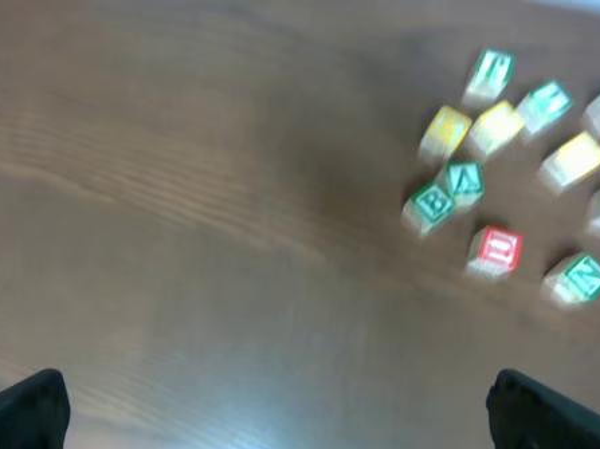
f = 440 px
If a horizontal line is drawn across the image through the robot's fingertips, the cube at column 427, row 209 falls above it.
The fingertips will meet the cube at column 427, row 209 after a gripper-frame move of 0.131 m right, 0.067 m down and 0.277 m forward.
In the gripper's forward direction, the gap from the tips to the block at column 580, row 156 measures 0.299 m.
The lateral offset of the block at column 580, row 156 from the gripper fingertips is 0.265 m right.
